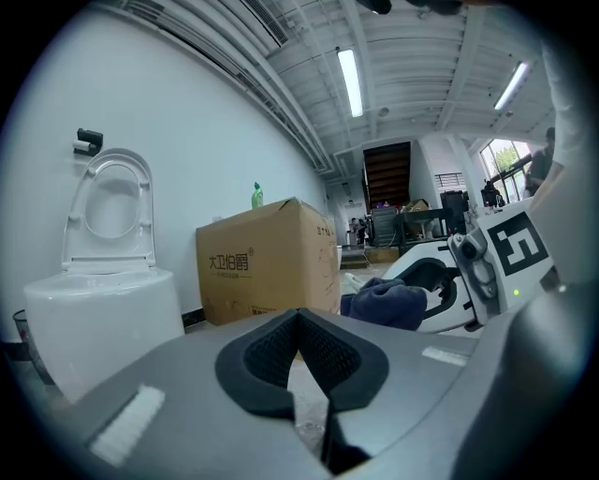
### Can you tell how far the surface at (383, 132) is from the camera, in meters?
Estimated at 2.468 m.

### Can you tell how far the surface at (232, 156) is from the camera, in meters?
Estimated at 1.178 m.

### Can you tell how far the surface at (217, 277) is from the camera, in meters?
Estimated at 0.699 m.

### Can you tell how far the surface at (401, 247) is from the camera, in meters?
Estimated at 2.352 m.

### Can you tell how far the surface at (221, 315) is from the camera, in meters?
Estimated at 0.703 m.

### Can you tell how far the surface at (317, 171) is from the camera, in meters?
Estimated at 3.617 m.

